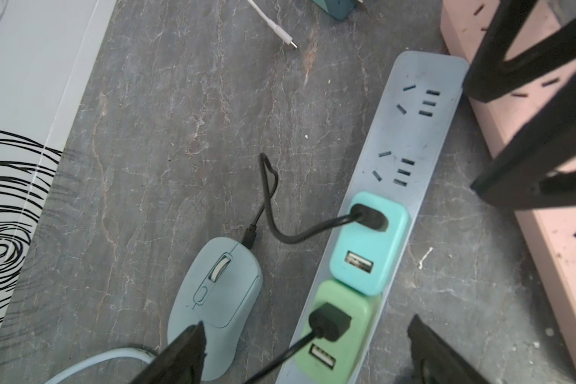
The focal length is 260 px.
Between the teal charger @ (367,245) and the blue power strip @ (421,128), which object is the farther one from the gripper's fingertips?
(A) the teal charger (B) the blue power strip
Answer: B
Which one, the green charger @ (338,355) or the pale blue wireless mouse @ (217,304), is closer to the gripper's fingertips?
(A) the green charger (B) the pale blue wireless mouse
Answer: A
